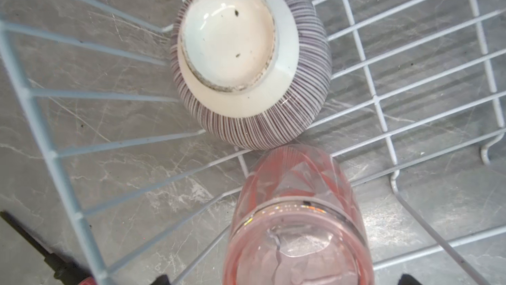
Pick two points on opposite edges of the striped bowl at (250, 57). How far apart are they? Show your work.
Real size ≈ 9.6 cm
Opposite edges: (180, 94), (320, 21)
Size in the image = √((320 − 180)² + (94 − 21)²) = 158 px
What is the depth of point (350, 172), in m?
0.20
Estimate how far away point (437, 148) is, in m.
0.19
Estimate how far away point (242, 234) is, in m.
0.09
